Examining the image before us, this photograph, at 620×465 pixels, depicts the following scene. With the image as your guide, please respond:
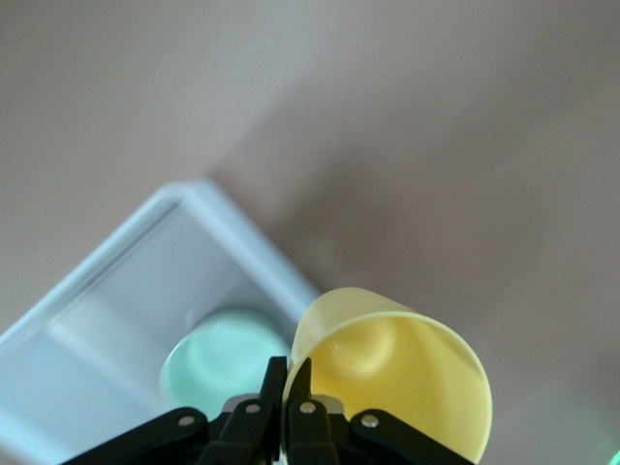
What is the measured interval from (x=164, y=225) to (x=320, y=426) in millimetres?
283

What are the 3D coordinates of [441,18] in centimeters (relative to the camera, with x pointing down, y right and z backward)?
(-18.2, 10.7, -31.1)

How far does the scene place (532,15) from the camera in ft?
1.035

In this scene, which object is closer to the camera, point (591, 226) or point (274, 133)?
point (274, 133)

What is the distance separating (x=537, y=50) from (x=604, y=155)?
0.125m

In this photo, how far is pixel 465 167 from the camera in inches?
13.93

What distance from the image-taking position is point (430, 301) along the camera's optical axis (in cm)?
39.8

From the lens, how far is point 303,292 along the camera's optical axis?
380mm

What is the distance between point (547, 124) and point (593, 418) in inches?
15.02

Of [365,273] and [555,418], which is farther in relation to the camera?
[555,418]

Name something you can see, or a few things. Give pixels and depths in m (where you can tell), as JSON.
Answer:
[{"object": "clear bin", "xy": [243, 232]}, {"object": "mint-green bowl", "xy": [218, 359], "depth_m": 0.365}, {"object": "cup wall", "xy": [396, 374], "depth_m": 0.200}]

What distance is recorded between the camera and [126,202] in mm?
340

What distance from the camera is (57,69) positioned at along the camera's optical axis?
11.88 inches

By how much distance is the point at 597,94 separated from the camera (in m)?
0.341

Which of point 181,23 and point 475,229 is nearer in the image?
point 181,23

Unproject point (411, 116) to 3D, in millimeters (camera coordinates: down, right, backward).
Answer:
(-107, 88, -335)

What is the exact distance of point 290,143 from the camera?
33.5 cm

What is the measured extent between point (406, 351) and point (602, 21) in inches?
13.29
